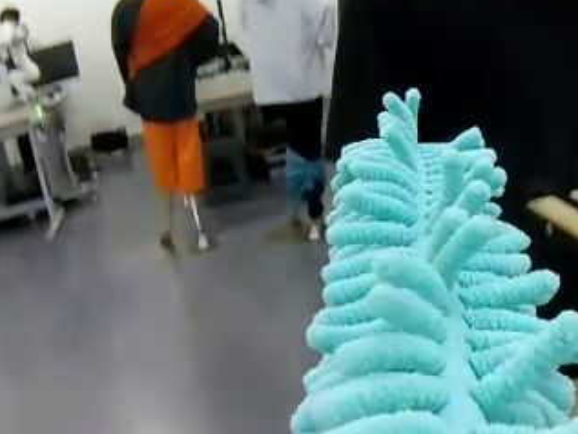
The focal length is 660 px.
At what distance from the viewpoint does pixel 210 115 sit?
16.215ft

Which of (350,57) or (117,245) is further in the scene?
(117,245)

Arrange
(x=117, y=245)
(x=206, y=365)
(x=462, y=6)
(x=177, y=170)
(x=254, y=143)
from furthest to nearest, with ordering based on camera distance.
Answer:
(x=254, y=143) > (x=117, y=245) > (x=177, y=170) > (x=206, y=365) > (x=462, y=6)

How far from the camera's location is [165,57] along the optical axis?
3489 millimetres

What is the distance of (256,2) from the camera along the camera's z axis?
3.271m

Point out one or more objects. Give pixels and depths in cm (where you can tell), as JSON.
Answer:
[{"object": "person", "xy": [522, 26], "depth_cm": 60.0}, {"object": "turquoise duster", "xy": [442, 427]}]

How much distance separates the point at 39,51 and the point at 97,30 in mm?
676

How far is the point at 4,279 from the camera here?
3915 millimetres

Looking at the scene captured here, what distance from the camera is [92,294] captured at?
3.490 metres

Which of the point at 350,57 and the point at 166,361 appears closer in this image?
the point at 350,57

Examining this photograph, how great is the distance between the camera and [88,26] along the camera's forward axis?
5525 millimetres

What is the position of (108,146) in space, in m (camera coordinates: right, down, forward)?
(-1.748, -0.684, 6.181)

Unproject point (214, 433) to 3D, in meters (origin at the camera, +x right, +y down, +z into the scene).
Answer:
(-0.280, 0.746, 2.216)

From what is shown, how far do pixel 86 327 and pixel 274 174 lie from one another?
6.919ft

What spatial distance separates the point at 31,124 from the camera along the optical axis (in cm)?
446.3

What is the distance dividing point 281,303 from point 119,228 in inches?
70.44

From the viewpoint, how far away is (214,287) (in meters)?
3.300

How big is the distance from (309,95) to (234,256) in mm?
953
